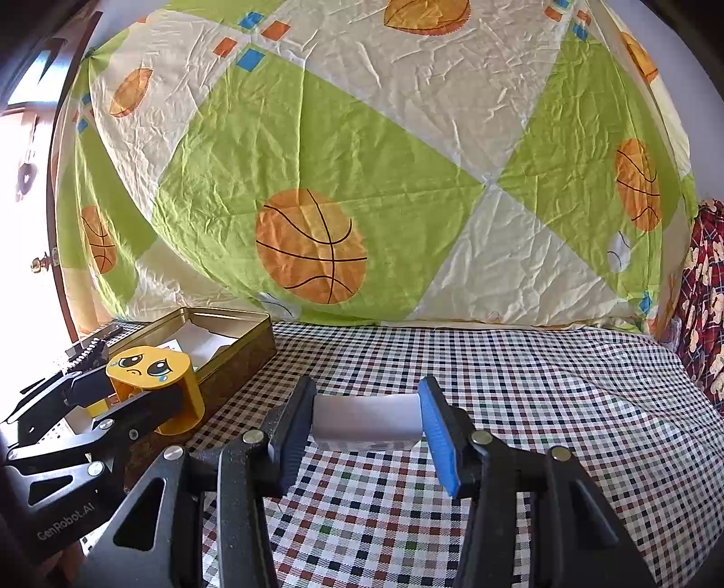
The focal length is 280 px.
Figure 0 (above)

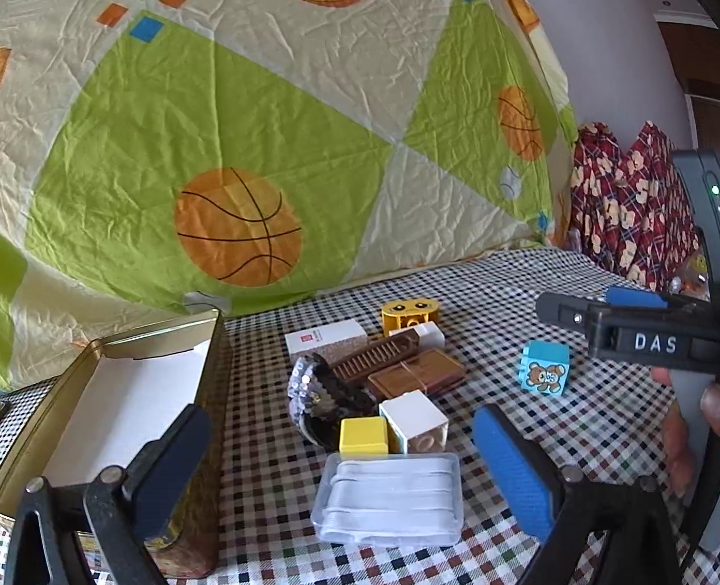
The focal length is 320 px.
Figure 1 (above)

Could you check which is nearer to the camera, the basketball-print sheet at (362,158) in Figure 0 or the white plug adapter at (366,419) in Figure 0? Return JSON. {"answer": "white plug adapter"}
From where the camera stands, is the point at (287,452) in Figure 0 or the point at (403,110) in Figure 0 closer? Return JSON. {"answer": "point at (287,452) in Figure 0"}
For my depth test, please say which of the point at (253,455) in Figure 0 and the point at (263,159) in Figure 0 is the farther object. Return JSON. {"answer": "point at (263,159) in Figure 0"}
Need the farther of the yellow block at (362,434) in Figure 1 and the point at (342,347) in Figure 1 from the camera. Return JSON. {"answer": "point at (342,347) in Figure 1"}
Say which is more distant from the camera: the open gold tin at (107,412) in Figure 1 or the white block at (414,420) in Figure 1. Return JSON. {"answer": "open gold tin"}
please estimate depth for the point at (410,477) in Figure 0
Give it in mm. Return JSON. {"answer_mm": 178}
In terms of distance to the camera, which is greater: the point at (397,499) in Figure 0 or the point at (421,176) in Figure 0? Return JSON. {"answer": "point at (421,176) in Figure 0"}
